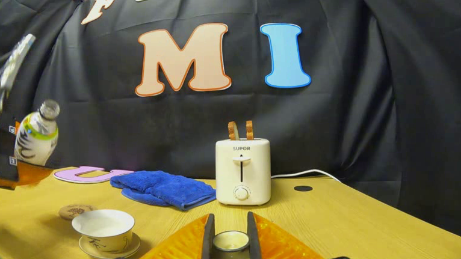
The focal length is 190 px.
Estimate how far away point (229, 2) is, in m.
0.67
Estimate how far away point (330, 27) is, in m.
0.63
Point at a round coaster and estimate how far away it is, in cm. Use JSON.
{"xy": [129, 253], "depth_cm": 18.2}
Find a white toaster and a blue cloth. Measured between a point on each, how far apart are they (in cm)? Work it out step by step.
White toaster: at (242, 155), depth ~ 43.9 cm
Blue cloth: at (159, 188), depth ~ 45.3 cm
Gap in the image plane ~ 23.8 cm
Depth gap = 45.3 - 43.9 = 1.4 cm
Total distance = sqrt(gap in the image plane**2 + depth gap**2) = sqrt(23.8**2 + 1.4**2) = 23.8 cm
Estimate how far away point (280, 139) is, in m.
0.68
